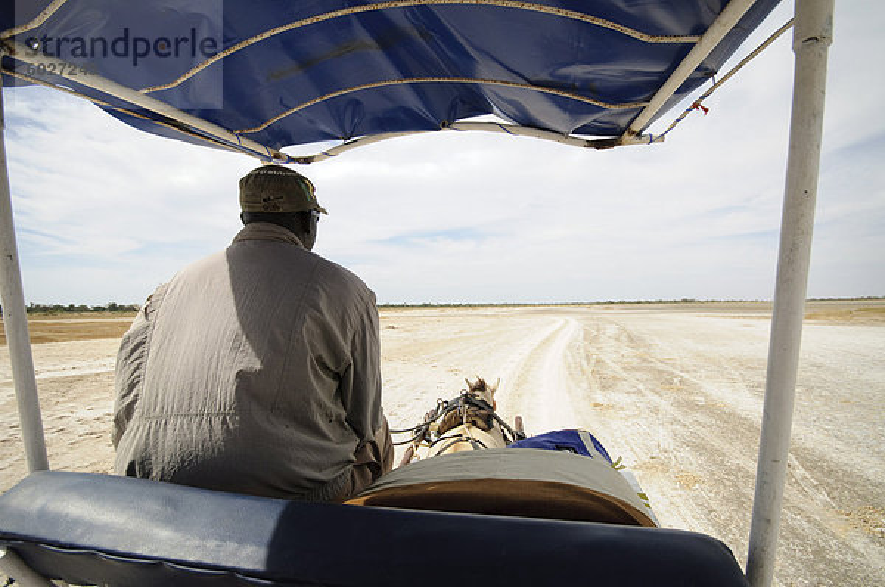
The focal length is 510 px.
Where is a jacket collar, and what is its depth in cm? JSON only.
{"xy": [266, 233], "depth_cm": 127.7}
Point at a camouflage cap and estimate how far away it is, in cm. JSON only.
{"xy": [278, 190], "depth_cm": 136.7}
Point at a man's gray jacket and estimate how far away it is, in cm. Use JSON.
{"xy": [251, 373], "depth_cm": 106.9}
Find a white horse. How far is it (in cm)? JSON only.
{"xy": [463, 425], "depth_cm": 240.2}
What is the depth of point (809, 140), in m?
0.963
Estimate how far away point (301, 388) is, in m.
1.116
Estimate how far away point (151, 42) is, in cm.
146.4
